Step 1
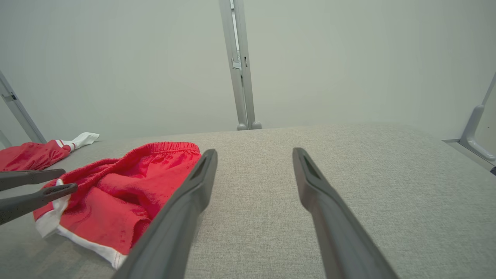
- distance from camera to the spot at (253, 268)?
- 18.2 centimeters
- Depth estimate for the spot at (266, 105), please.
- 72.2 centimeters
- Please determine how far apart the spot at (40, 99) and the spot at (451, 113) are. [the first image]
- 161.8 centimeters
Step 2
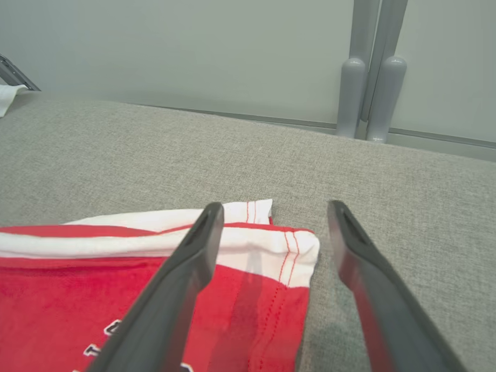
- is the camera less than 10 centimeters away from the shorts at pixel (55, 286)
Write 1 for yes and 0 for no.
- 0
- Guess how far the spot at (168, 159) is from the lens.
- 22.1 centimeters
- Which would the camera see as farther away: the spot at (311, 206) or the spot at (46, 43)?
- the spot at (46, 43)
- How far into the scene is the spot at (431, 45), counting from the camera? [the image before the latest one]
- 57.3 centimeters
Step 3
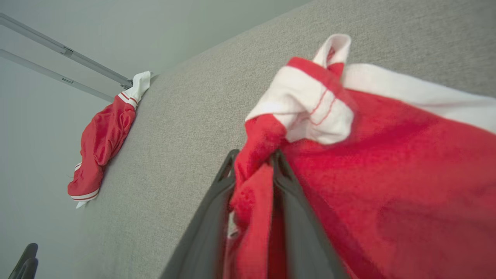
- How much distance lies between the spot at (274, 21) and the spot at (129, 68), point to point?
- 81.6 centimeters
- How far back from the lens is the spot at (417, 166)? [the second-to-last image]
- 18.0 centimeters
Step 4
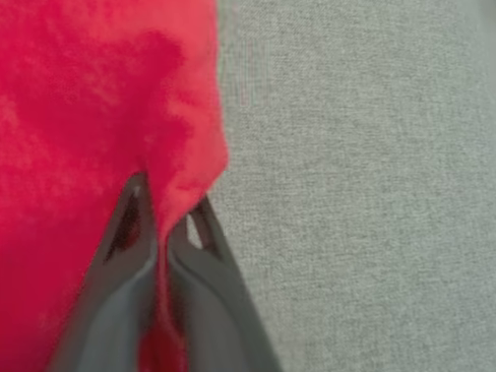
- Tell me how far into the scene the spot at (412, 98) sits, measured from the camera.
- 20.6 centimeters
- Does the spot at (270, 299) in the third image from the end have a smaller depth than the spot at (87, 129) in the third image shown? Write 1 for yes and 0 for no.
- 1
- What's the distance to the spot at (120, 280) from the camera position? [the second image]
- 15.6 centimeters
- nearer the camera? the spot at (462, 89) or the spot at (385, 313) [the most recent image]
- the spot at (385, 313)
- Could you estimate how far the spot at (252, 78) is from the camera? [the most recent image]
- 17.3 centimeters
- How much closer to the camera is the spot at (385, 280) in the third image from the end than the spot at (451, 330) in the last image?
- 12.8 centimeters
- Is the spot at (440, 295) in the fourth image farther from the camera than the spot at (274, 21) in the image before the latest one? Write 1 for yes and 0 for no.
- 0
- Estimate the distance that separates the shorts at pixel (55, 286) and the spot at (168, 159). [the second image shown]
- 11.2 centimeters
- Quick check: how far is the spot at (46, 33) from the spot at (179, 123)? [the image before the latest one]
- 82.5 centimeters
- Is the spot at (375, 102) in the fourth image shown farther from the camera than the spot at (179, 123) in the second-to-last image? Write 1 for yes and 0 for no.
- 0
